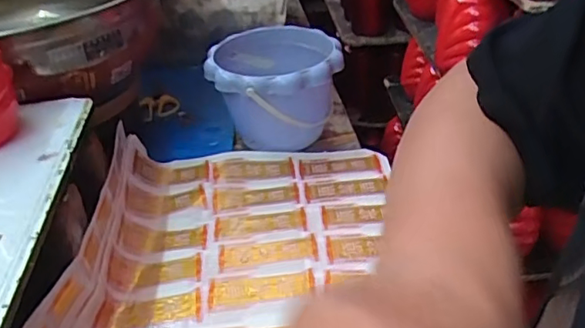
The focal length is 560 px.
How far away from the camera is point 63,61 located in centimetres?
52.4

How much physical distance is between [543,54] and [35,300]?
0.352 m

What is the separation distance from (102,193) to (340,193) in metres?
0.249

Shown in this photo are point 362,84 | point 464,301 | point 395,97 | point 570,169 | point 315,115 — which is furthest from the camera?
point 362,84

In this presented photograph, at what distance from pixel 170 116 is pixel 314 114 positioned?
23.0 centimetres

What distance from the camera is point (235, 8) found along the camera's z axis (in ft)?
3.219

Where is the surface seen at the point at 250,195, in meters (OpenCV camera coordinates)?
(-0.047, 0.035, 0.620)

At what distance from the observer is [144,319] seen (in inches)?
18.50

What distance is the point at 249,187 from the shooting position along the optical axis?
0.631 m

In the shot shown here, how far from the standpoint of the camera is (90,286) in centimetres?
45.7

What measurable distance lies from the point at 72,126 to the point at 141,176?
0.145 m

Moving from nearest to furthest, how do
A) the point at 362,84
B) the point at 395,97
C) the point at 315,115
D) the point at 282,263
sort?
the point at 282,263 → the point at 315,115 → the point at 395,97 → the point at 362,84

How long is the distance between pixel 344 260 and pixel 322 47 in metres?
0.307

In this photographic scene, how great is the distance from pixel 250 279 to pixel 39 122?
0.771 ft

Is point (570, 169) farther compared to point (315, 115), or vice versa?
point (315, 115)

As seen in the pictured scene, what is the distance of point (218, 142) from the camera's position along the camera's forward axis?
0.729 m

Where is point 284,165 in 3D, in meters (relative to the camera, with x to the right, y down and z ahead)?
(-0.009, 0.002, 0.668)

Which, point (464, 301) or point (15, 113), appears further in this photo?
point (15, 113)

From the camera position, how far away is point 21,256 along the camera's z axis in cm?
35.2

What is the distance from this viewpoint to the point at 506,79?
0.322m

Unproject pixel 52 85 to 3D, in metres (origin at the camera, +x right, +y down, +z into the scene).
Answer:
(-0.231, -0.076, 0.533)

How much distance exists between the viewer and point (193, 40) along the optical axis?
959 millimetres

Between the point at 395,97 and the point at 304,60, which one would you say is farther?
the point at 395,97
